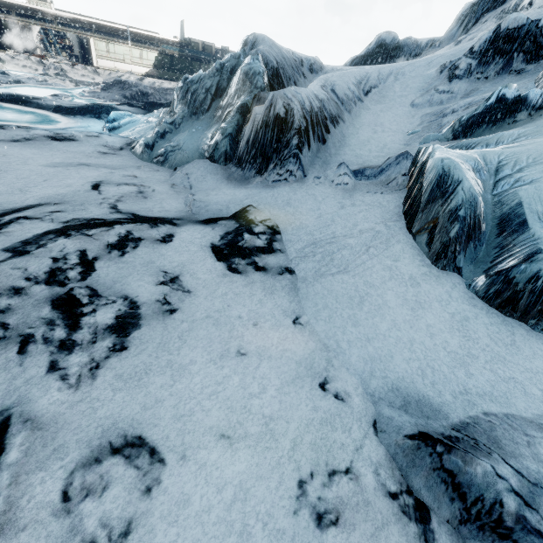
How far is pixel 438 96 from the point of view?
10380 mm

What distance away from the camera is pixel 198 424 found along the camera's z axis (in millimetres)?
3312

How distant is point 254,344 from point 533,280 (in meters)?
4.36

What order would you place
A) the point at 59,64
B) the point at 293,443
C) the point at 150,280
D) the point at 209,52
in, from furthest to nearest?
the point at 209,52, the point at 59,64, the point at 150,280, the point at 293,443

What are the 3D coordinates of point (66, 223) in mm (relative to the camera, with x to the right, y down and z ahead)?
(-4382, -1027, 5976)

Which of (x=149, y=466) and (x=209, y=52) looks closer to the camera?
(x=149, y=466)

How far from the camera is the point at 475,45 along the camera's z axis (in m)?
10.4

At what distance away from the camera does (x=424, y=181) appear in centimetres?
597

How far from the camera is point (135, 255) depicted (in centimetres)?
538

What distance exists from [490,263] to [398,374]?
9.21 ft

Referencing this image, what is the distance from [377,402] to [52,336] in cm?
448

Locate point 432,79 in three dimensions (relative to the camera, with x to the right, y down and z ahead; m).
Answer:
(6.48, -7.76, 11.19)

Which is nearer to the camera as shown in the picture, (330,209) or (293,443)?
(293,443)

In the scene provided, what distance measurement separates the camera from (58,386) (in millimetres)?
3309

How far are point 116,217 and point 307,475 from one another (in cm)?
643

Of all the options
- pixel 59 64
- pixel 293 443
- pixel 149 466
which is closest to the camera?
pixel 149 466

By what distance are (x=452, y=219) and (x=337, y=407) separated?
13.0 feet

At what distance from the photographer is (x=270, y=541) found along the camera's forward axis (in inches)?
101

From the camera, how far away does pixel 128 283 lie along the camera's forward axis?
475cm

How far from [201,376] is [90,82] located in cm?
3629

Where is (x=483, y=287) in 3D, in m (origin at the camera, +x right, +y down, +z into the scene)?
(3.63, 0.27, 4.78)

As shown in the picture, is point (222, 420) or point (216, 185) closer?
point (222, 420)

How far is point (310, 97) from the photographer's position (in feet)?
29.0
